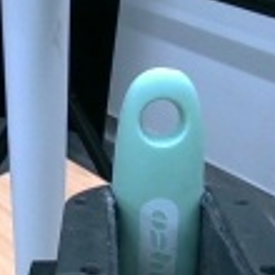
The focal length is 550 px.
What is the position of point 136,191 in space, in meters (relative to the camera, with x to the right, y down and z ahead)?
(0.000, 0.010, 0.099)

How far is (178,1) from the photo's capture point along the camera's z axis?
1.66m

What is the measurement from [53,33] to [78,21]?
1.42 metres

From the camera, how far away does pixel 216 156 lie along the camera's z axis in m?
1.75

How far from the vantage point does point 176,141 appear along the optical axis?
0.316 ft

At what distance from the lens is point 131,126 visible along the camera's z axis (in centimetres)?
9.7

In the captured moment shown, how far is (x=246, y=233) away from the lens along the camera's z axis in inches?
3.36

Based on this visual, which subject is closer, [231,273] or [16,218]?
[231,273]

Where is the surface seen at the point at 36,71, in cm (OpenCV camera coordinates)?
(-2.9, -1.9, 15.6)

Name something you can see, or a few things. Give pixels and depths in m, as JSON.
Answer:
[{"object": "pole", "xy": [33, 86], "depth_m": 0.158}]

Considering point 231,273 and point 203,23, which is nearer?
point 231,273

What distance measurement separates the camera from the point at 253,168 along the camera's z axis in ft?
5.52

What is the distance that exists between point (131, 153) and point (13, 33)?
0.07 meters

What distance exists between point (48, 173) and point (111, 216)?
84mm

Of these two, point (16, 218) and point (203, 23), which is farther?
point (203, 23)

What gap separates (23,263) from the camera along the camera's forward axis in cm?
19.3

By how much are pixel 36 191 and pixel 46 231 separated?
1.7 centimetres

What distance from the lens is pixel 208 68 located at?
5.458 ft
